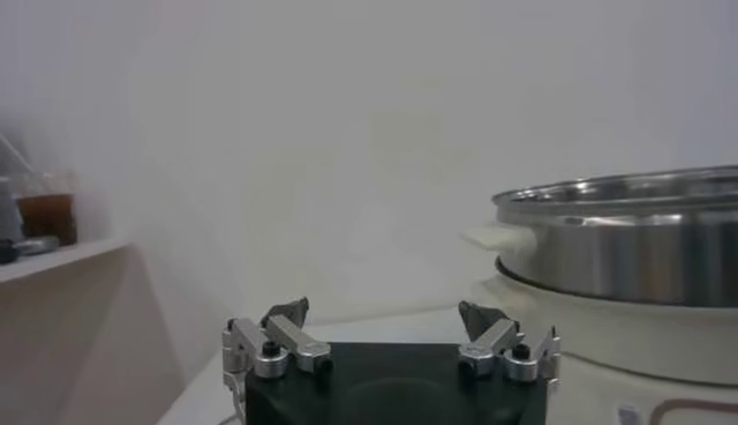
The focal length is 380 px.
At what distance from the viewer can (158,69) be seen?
65.5 centimetres

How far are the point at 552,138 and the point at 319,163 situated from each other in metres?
0.416

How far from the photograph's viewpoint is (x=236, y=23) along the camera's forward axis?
644mm

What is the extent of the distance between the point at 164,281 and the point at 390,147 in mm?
496

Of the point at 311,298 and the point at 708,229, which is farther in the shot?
the point at 311,298

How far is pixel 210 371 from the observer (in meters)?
0.593

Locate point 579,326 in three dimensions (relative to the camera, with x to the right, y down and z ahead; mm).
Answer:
(175, 94, 316)

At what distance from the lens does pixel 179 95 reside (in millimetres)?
662

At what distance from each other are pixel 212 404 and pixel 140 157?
0.447 meters

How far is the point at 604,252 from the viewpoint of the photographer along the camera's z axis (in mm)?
289

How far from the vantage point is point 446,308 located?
28.45 inches

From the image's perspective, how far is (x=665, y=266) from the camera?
0.885 feet

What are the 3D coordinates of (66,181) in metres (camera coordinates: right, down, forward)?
(-0.519, -0.055, 0.640)

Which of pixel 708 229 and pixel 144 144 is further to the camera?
pixel 144 144

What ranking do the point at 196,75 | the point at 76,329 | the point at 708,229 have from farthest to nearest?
the point at 76,329 > the point at 196,75 > the point at 708,229

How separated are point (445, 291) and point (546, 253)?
0.411m

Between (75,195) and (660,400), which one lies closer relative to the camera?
(660,400)

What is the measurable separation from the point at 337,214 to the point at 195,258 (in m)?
0.282

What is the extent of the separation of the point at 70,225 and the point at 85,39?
320mm

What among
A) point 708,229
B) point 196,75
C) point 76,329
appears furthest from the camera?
point 76,329

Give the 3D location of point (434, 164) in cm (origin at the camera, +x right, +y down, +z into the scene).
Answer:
(11.3, -8.8, 68.0)

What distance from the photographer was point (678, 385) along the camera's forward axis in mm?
277

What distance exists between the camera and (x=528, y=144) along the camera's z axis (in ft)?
2.203
